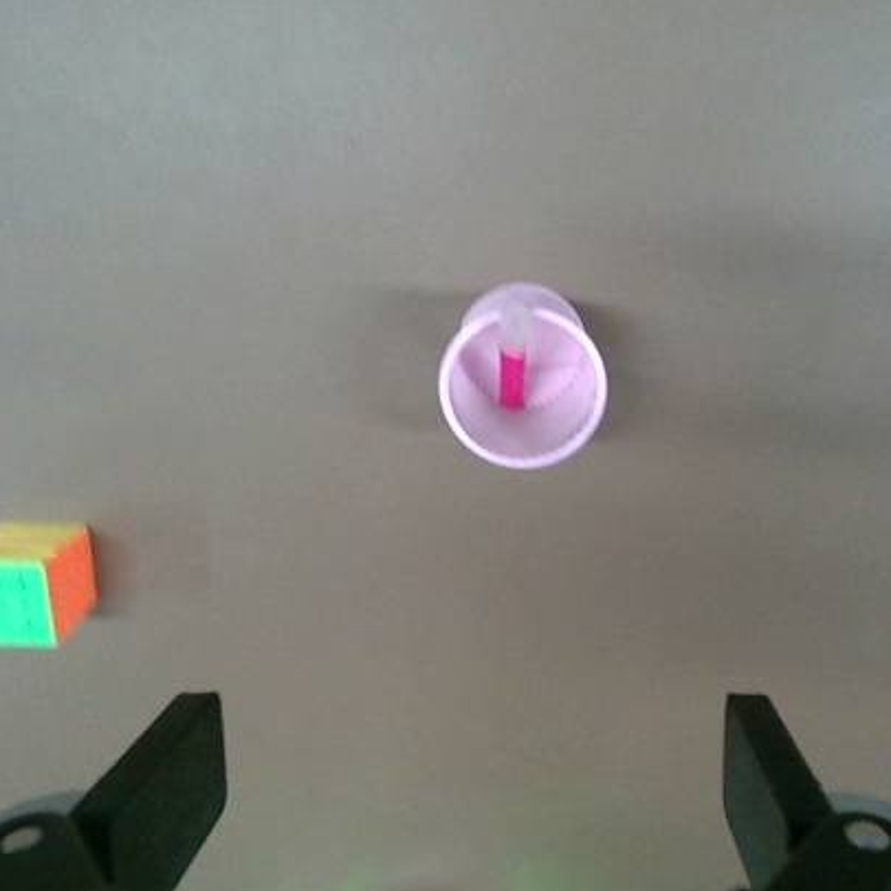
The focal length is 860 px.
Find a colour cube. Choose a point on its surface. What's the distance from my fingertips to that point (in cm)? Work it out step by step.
Where the fingertips would meet: pixel (475, 745), depth ~ 16.4 cm
Colour cube: pixel (20, 584), depth ~ 53.6 cm
Forward = object depth - fingertip depth = 53.6 - 16.4 = 37.2 cm
Right of the fingertips ~ -31.2 cm
Down from the fingertips ~ 4.0 cm
Distance = sqrt(forward**2 + right**2 + down**2) = sqrt(37.2**2 + (-31.2)**2 + 4.0**2) = 48.7 cm
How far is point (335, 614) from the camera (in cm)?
61.2
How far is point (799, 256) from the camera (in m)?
0.54
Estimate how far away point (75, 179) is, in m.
0.52
